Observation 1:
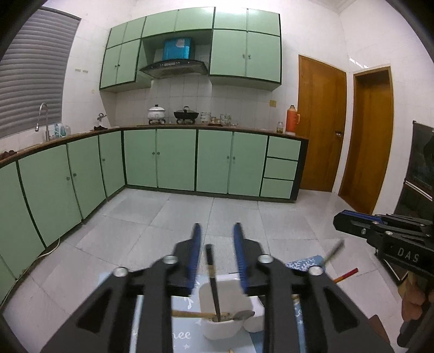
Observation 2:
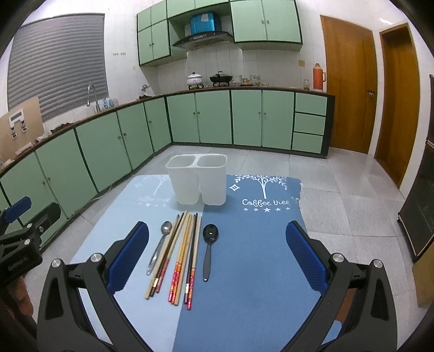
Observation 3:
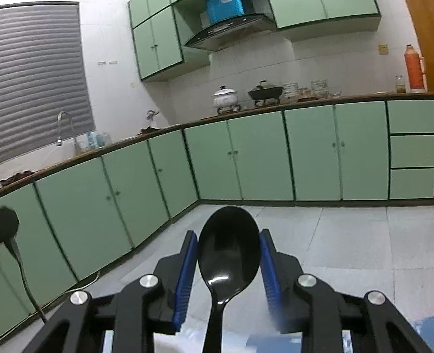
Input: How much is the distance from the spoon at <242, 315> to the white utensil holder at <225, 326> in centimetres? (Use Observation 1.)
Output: about 3 cm
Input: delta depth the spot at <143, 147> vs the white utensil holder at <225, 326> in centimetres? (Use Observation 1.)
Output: about 160 cm
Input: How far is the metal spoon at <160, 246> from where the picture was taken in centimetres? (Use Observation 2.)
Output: about 34 cm
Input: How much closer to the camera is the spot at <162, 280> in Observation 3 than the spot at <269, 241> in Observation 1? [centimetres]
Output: 115 cm
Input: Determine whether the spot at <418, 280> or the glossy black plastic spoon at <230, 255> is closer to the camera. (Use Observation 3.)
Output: the glossy black plastic spoon at <230, 255>
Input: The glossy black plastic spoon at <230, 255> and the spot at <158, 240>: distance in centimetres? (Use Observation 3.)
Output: about 174 cm
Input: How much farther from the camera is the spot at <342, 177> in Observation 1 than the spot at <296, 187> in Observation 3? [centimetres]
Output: 41 cm
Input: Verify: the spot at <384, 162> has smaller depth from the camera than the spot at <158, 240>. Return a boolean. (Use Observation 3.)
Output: true
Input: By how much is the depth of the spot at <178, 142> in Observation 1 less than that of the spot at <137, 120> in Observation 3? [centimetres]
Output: 61 cm
